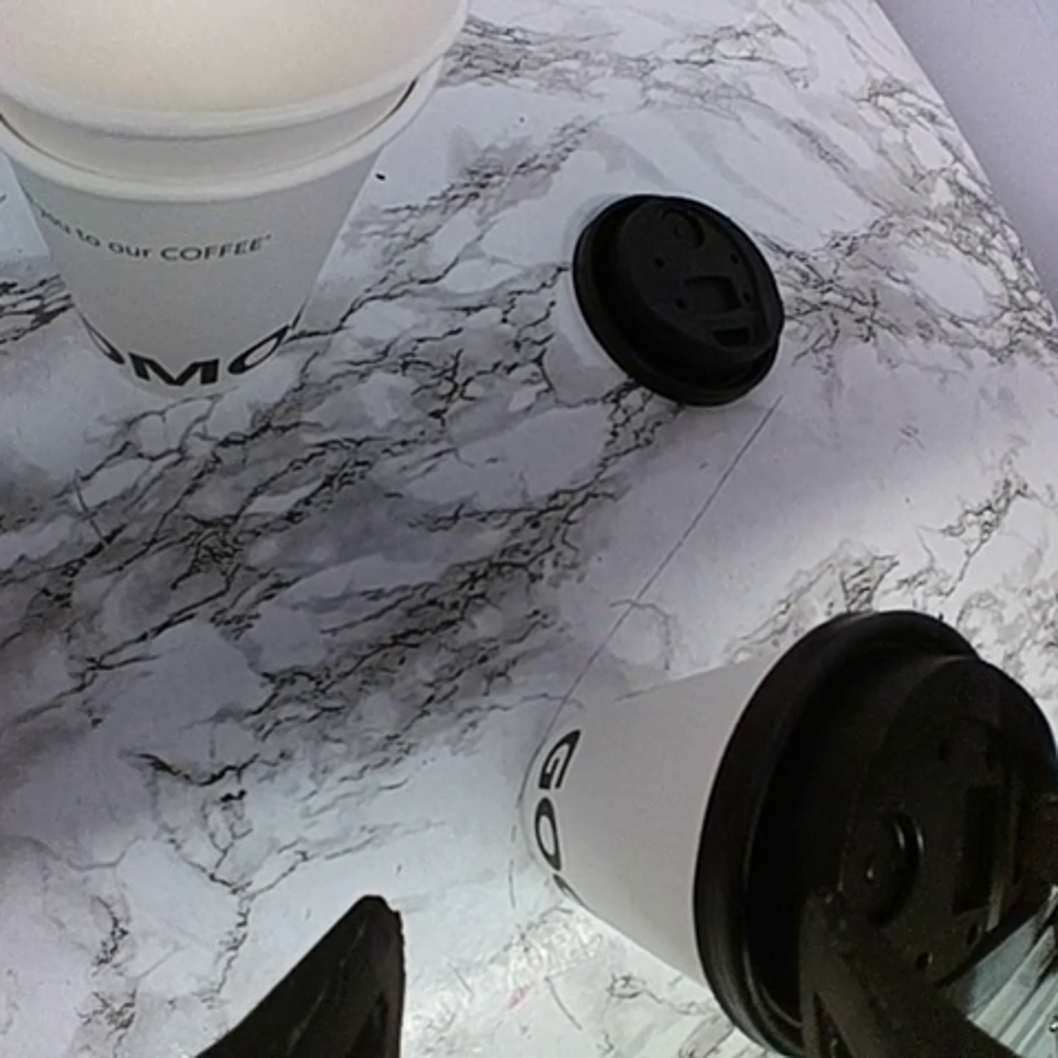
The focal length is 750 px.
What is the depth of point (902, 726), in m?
0.11
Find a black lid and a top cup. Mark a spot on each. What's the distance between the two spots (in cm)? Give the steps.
Black lid: pixel (675, 285), depth ≈ 25.2 cm
Top cup: pixel (162, 89), depth ≈ 7.5 cm
Gap across the image ≈ 9.2 cm
Depth gap = 25.2 - 7.5 = 17.7 cm
Distance = √(gap across the image² + depth gap²) = √(9.2² + 17.7²) = 19.9 cm
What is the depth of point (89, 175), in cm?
8.2
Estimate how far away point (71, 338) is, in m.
0.17
